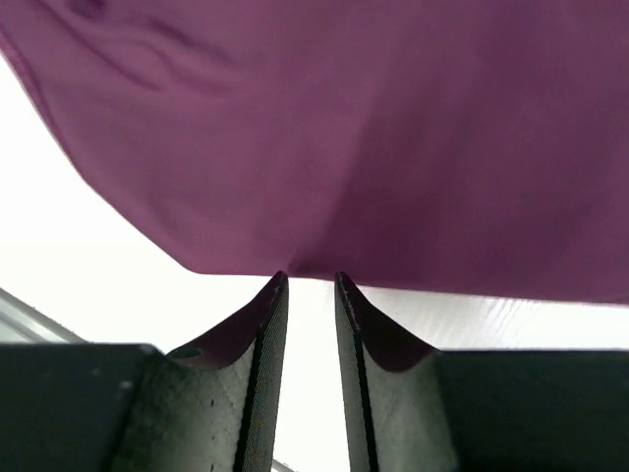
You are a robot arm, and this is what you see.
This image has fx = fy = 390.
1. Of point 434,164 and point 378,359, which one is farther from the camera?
point 434,164
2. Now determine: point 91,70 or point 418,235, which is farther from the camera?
point 91,70
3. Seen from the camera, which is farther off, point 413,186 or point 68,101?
point 68,101
